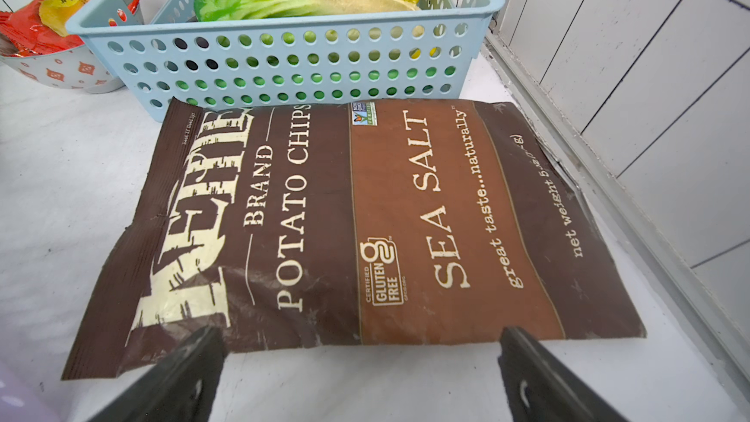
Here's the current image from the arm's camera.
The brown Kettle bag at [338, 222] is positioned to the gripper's left.
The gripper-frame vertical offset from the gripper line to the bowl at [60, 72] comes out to 53 mm up.
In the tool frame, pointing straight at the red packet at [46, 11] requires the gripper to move up.
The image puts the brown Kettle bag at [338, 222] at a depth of 163 mm.
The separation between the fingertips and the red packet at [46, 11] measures 372 mm.
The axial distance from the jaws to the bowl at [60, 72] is 181 mm.
